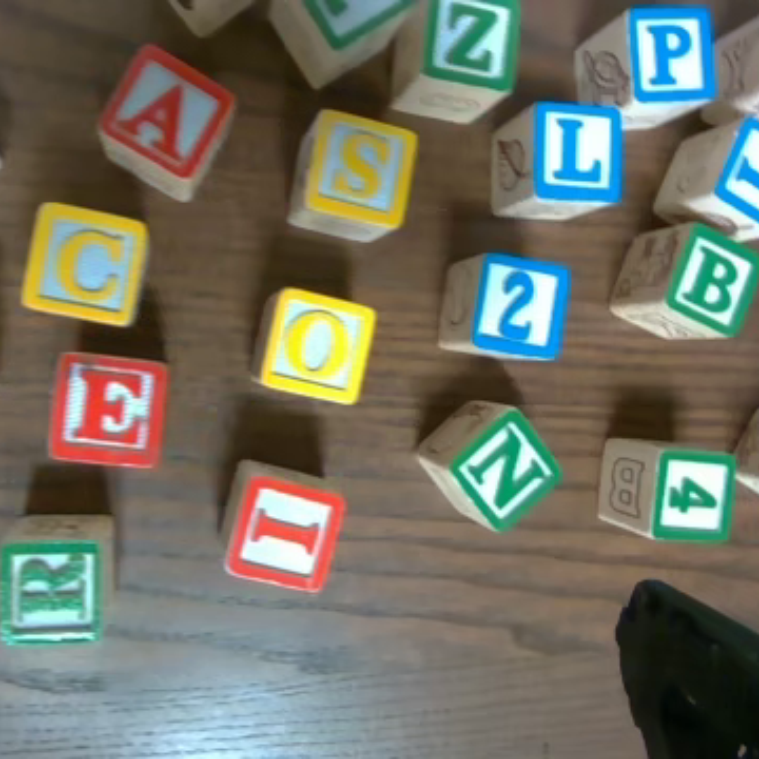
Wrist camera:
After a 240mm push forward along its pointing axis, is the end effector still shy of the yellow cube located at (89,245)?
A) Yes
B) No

B)

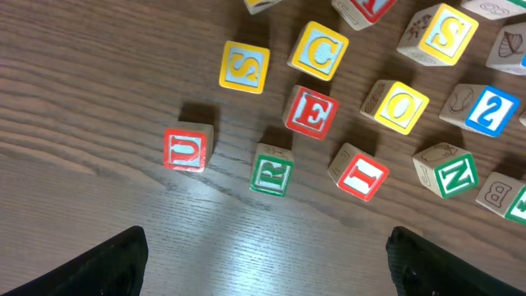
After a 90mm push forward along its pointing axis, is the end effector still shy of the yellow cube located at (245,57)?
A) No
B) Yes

B)

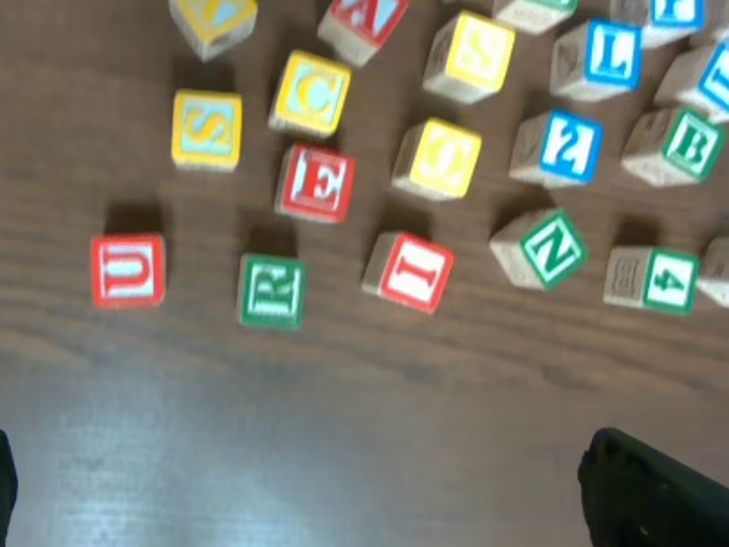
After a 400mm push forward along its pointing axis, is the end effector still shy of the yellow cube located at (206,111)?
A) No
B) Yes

A)

